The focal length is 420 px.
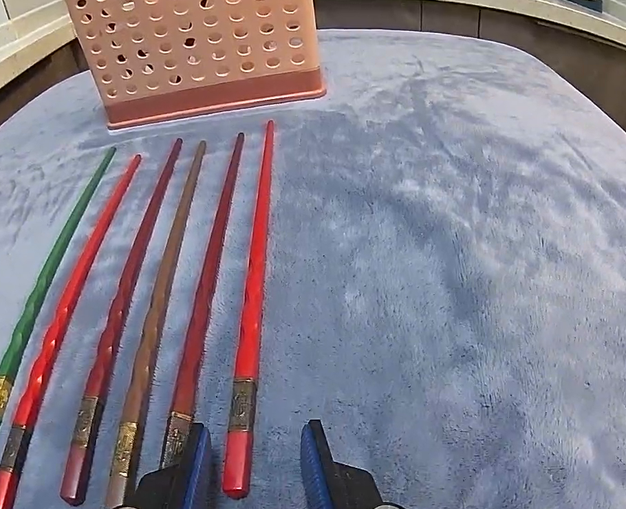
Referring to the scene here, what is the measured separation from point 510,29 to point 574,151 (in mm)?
644

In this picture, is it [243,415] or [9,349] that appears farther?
[9,349]

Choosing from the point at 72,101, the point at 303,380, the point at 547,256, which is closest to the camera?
the point at 303,380

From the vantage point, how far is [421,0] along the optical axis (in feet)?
2.288

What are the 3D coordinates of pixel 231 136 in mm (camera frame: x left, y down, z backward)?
(53, -82, -280)

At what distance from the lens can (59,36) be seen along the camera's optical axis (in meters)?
0.636

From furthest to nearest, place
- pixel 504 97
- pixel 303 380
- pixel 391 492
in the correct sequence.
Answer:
pixel 504 97 > pixel 303 380 > pixel 391 492

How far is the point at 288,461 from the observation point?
0.390 ft

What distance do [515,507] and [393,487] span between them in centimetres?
4.0

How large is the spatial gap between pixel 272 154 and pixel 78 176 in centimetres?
14.1

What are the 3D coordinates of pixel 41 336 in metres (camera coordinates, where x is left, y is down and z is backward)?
(0.122, 0.033, -0.161)

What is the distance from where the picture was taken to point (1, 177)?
297 mm

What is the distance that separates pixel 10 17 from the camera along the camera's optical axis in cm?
64.2

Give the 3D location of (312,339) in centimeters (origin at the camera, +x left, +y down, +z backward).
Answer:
(0.0, 3.1, -15.2)

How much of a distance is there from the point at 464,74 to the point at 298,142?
21.6cm

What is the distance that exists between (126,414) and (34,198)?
0.211 meters

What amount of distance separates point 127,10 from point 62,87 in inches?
12.84

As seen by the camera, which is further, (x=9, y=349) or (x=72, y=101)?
(x=72, y=101)

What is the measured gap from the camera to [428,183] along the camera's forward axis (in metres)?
0.222

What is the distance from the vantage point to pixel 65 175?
10.77 inches

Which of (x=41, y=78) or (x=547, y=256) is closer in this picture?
(x=547, y=256)

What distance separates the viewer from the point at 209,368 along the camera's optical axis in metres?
0.145

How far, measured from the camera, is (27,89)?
1.845 ft
